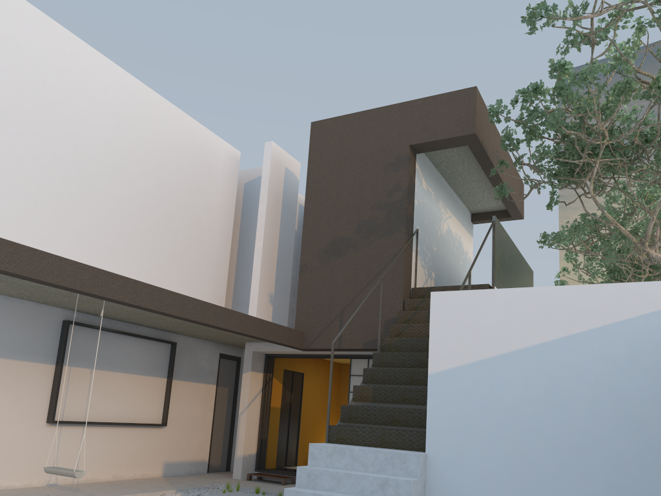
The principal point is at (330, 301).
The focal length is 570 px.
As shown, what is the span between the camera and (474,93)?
8.09 meters

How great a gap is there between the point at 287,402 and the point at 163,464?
248cm

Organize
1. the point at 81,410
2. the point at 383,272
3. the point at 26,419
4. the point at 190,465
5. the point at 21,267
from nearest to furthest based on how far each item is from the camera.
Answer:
the point at 21,267 < the point at 26,419 < the point at 81,410 < the point at 383,272 < the point at 190,465

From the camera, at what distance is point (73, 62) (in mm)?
7550

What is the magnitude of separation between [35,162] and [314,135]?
421 cm

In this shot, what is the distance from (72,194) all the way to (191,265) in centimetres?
235

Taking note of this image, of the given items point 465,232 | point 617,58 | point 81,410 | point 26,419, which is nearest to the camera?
point 617,58

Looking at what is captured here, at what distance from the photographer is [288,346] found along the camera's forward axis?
8.44 meters

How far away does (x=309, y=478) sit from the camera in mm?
5322

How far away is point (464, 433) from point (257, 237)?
5.84 metres

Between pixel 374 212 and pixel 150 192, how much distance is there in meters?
3.41

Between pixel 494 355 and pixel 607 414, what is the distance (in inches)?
39.9

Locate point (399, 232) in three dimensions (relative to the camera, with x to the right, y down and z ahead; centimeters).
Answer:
(99, -100, 822)

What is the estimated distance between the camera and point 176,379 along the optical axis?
29.5ft

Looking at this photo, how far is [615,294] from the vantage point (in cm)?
473

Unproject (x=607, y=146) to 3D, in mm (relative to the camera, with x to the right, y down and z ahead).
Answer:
(3419, -1922, 7044)

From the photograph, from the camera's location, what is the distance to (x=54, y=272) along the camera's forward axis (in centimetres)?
501

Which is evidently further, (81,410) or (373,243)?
(373,243)

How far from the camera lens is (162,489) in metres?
7.32

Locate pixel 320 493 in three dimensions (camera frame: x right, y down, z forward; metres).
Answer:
(-0.09, 1.69, 5.03)

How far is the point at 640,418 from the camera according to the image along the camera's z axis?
4.46 meters

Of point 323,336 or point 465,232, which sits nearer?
point 323,336

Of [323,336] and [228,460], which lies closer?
[323,336]
